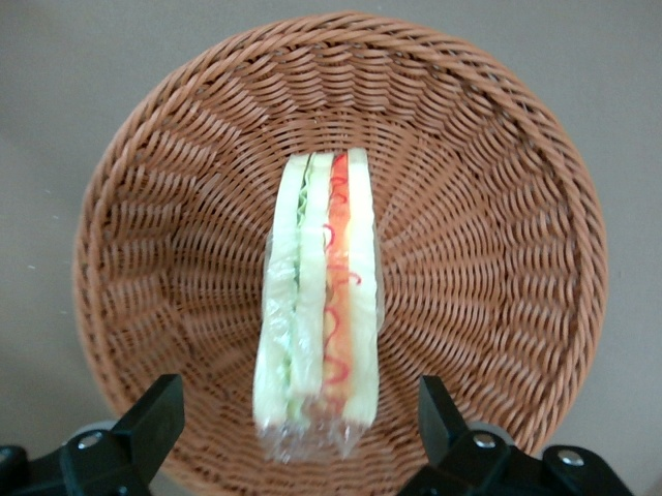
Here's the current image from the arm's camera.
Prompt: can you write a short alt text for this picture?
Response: a plastic-wrapped sandwich lies in a round brown wicker basket, with two black gripper fingers at the bottom of the view.

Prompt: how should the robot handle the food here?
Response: grip it gently from the sides so the soft bread doesn't get squashed.

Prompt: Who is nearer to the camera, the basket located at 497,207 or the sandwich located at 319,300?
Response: The sandwich.

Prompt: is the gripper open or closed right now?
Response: it's open

